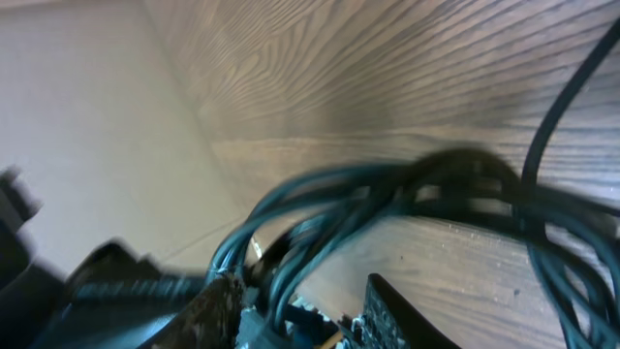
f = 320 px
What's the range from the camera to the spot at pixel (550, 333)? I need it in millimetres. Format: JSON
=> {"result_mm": 241}
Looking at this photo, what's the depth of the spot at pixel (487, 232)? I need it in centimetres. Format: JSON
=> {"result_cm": 24.5}
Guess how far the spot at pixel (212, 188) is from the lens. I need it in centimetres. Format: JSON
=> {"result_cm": 88.3}
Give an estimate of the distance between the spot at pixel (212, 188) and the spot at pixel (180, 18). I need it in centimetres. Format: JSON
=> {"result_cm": 44.2}
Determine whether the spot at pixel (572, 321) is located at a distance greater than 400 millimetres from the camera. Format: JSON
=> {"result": false}
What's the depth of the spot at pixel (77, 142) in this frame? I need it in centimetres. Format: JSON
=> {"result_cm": 71.2}
